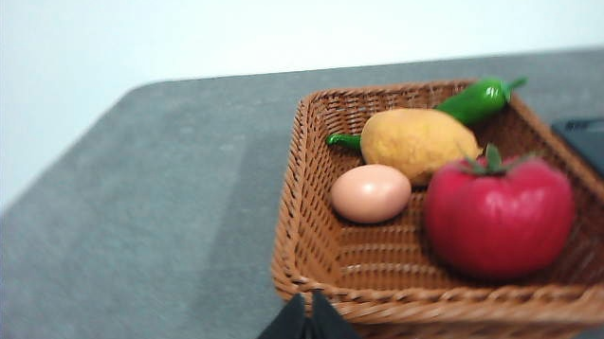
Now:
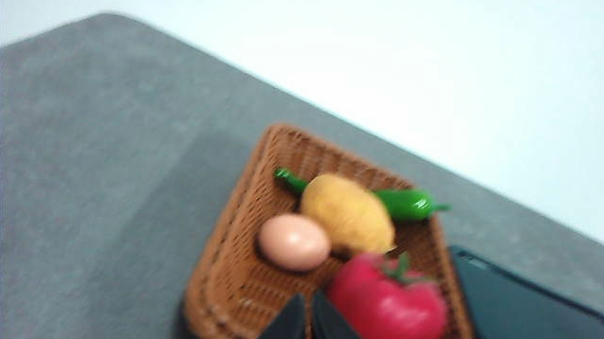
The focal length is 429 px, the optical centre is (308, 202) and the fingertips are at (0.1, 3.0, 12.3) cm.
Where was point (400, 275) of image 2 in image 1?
[495, 167]
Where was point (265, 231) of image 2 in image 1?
[336, 196]
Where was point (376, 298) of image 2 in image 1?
[477, 200]
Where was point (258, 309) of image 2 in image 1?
[362, 270]
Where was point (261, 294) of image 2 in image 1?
[360, 256]
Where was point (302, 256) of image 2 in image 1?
[384, 202]
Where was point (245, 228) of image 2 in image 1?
[313, 202]
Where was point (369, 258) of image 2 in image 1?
[451, 166]
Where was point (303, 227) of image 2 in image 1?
[373, 175]
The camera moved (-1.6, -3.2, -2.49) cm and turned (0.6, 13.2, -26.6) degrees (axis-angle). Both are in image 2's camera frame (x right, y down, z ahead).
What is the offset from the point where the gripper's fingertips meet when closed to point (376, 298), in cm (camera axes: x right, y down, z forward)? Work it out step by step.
In image 1: (477, 200)
Lens distortion: small
With the camera's turn undone = (477, 200) rotated by (-0.6, -13.2, 26.6) degrees = (357, 254)
Shift in y = 254 - 298 = -44 px
Pixels from centre = 254 - 202 = 52 px
Depth = (focal length * move down - pixels from centre * move ahead) / shift = (429 * (-3.2) - 52 * (-2.49)) / (-44) = (-1372.8 - (-129.48)) / (-44) = -1243.32 / (-44) = 28.3 cm
Right of the camera = (x - centre x) * depth / focal length = (376 - 308) * 28.3 / 429 = 4.5 cm
Down from the camera = (y - centre y) * depth / focal length = (298 - 202) * 28.3 / 429 = 6.3 cm
From the fingertips = (right, down, depth) - fingertips = (4.5, 6.3, 28.3) - (0.1, 3.0, 12.3) = (4.4, 3.3, 16.0) cm
Between the fingers? no
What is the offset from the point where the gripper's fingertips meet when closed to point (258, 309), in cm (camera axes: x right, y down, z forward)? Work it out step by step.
In image 1: (362, 270)
Lens distortion: small
With the camera's turn undone = (362, 270) rotated by (-0.6, -13.2, 26.6) degrees = (229, 269)
Shift in y = 269 - 309 = -40 px
Pixels from centre = 269 - 202 = 67 px
Depth = (focal length * move down - pixels from centre * move ahead) / shift = (429 * (-3.2) - 67 * (-2.49)) / (-40) = (-1372.8 - (-166.83)) / (-40) = -1205.97 / (-40) = 30.1 cm
Right of the camera = (x - centre x) * depth / focal length = (258 - 308) * 30.1 / 429 = -3.5 cm
Down from the camera = (y - centre y) * depth / focal length = (309 - 202) * 30.1 / 429 = 7.5 cm
From the fingertips = (right, down, depth) - fingertips = (-3.5, 7.5, 30.1) - (0.1, 3.0, 12.3) = (-3.6, 4.5, 17.8) cm
Between the fingers? no
